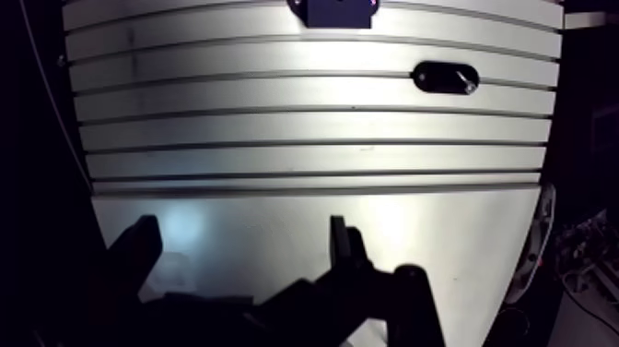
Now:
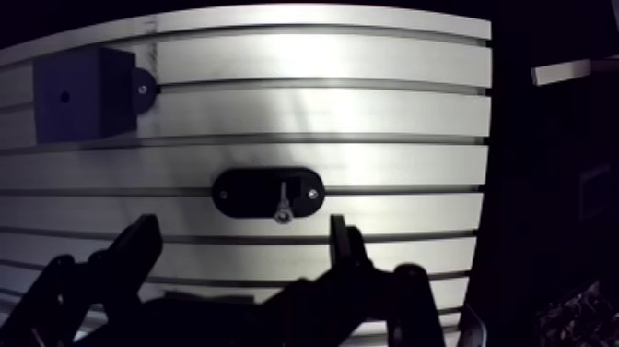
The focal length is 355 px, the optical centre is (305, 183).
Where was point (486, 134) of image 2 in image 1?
[558, 56]
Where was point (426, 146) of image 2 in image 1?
[528, 59]
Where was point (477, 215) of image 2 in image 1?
[552, 105]
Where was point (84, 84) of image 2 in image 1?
out of view
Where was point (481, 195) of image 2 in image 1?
[553, 95]
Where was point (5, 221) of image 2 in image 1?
[201, 104]
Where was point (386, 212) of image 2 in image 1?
[506, 97]
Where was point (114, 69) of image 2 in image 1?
out of view
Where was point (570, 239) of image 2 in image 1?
[583, 168]
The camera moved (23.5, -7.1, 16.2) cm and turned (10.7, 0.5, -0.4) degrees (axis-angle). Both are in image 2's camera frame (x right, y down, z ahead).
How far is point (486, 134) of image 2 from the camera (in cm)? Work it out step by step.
Same point in image 1: (558, 56)
Lens distortion: too large to triangulate
Depth ≈ 32.0 cm
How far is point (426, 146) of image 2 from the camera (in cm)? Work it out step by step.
Same point in image 1: (528, 59)
Lens distortion: too large to triangulate
Depth ≈ 32.3 cm
